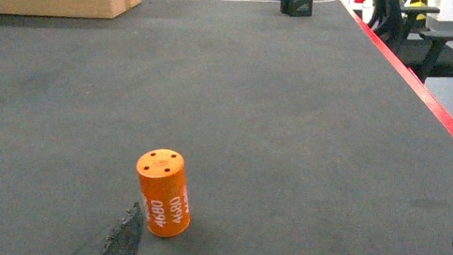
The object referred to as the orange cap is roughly 91 millimeters long.
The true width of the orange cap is 44 millimeters.
